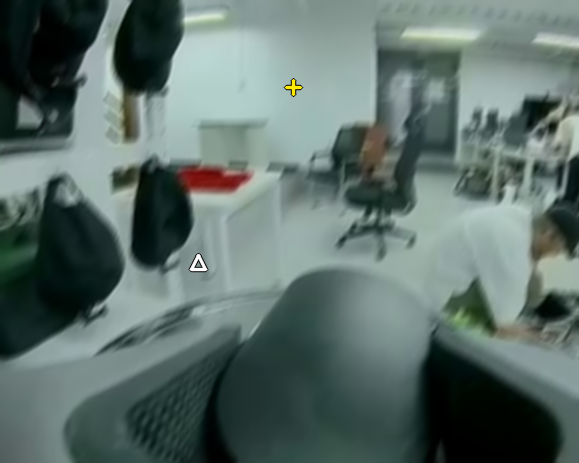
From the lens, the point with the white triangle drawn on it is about 2.3 m away.
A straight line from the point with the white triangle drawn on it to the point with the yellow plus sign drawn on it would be 2.9 m long.
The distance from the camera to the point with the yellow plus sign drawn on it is 4.1 m.
